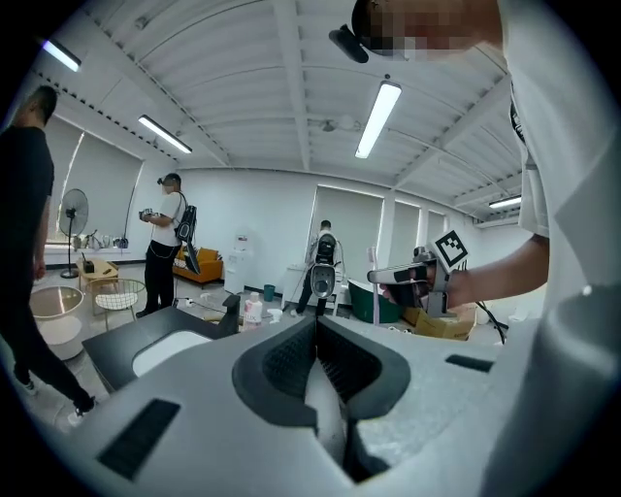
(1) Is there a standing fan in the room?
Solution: Yes, on the left.
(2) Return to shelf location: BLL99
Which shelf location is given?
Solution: The shelf location is BLL99.
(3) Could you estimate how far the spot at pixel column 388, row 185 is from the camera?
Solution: 2.79 metres
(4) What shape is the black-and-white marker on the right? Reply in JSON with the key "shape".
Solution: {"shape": "square"}
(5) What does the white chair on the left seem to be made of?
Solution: It seems to be made of metal wire.
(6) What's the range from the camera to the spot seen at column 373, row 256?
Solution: 0.30 metres
